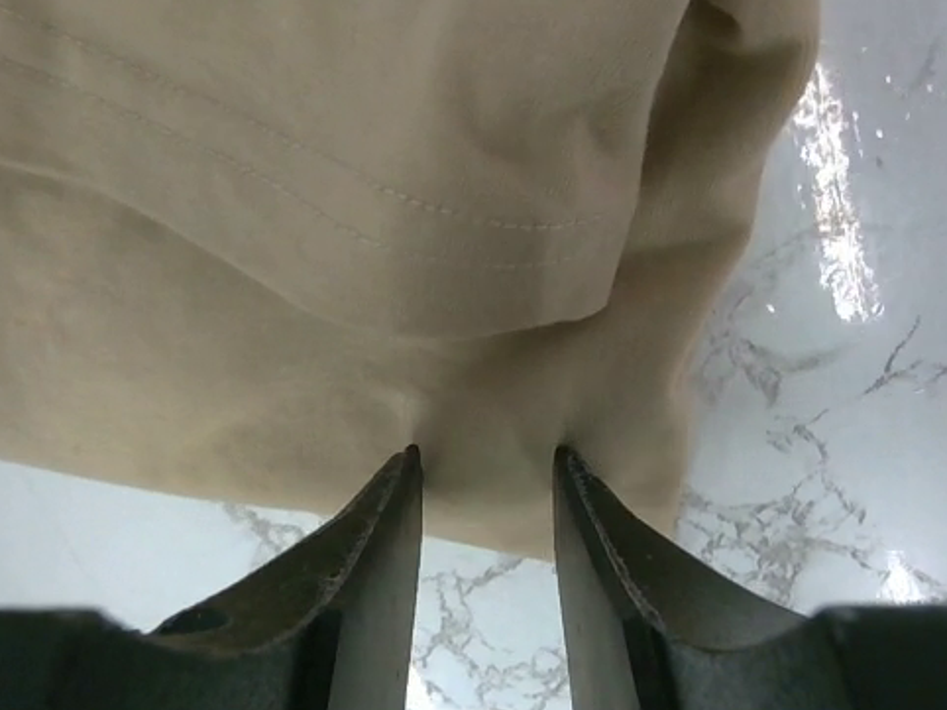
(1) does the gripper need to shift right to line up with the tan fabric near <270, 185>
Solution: no
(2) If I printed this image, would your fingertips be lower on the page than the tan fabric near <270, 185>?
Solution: yes
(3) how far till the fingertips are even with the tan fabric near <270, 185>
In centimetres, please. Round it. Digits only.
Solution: 1
